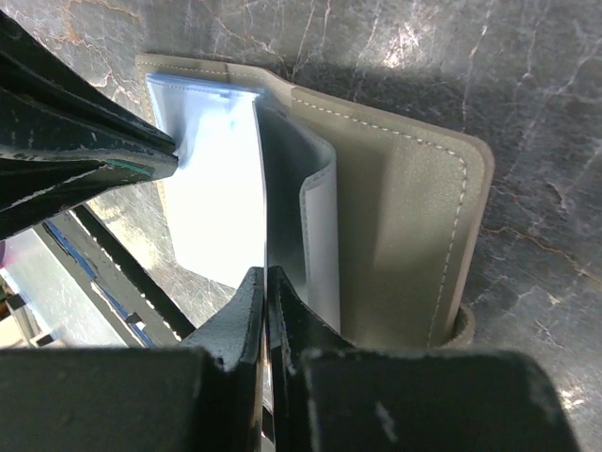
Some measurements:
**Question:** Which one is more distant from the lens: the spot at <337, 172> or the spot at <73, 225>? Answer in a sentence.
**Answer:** Depth comparison of the spot at <337, 172> and the spot at <73, 225>: the farther is the spot at <73, 225>.

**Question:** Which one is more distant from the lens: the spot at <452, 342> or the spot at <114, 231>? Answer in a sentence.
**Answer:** Depth comparison of the spot at <452, 342> and the spot at <114, 231>: the farther is the spot at <114, 231>.

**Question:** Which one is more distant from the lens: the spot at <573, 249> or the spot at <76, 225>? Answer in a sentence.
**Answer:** Depth comparison of the spot at <573, 249> and the spot at <76, 225>: the farther is the spot at <76, 225>.

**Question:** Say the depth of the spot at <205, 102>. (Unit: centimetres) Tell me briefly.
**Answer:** The depth of the spot at <205, 102> is 15.0 cm.

